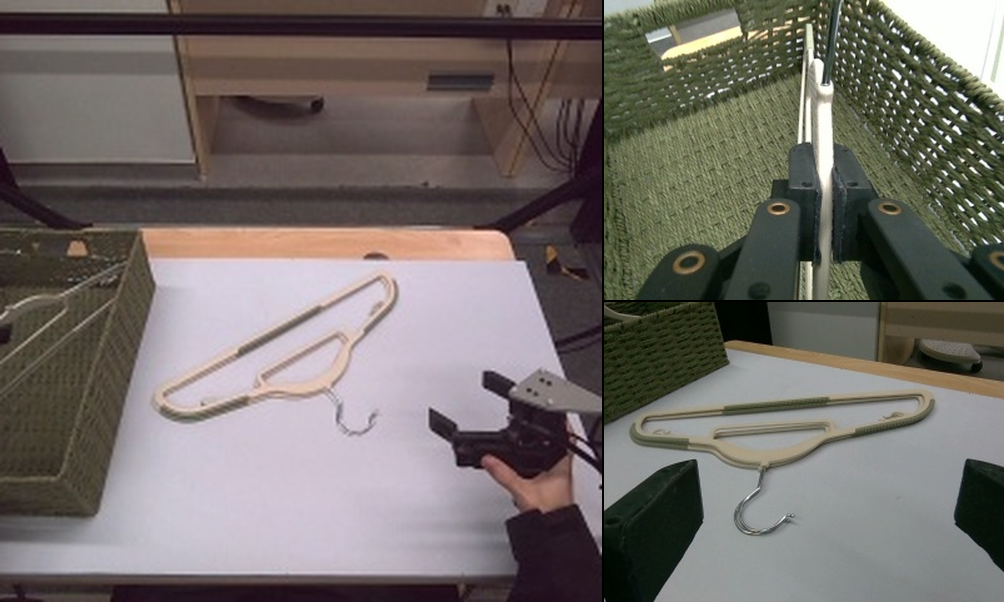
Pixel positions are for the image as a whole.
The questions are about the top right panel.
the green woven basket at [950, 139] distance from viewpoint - 193 mm
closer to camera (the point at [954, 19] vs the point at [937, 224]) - the point at [937, 224]
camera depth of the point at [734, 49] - 268 mm
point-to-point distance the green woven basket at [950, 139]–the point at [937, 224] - 80 mm
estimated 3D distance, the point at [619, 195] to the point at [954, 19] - 478 mm
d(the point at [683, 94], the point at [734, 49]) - 71 mm
